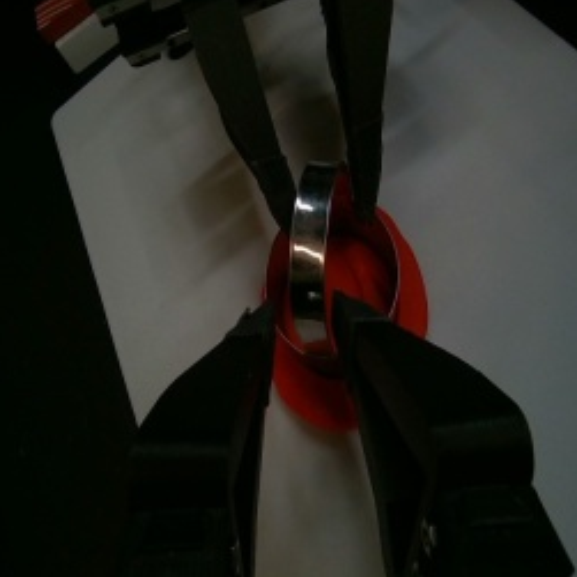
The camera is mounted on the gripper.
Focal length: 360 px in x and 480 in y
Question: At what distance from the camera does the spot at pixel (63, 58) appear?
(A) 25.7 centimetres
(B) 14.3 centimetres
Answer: A

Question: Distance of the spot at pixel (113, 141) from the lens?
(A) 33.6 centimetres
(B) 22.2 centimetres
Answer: B

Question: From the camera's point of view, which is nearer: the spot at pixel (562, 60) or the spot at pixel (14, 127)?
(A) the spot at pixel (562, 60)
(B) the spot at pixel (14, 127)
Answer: A

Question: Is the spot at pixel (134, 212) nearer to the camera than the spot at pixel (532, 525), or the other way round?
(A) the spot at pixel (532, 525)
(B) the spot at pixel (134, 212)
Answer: A

